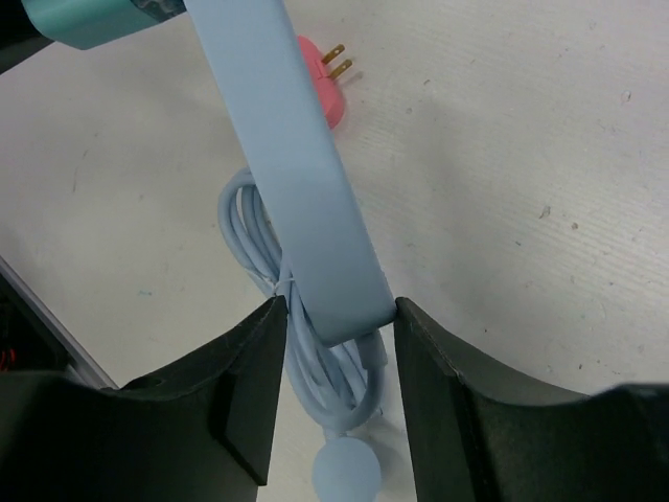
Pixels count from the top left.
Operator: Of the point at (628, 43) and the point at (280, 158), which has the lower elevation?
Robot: point at (628, 43)
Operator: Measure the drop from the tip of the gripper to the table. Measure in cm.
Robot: 9.4
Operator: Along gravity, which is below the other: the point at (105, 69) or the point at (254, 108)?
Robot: point at (105, 69)
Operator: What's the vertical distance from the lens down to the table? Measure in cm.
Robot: 22.8
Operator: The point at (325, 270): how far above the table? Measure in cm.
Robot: 11.1
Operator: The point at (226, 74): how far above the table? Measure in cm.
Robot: 13.3
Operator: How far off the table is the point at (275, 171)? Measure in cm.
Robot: 12.3
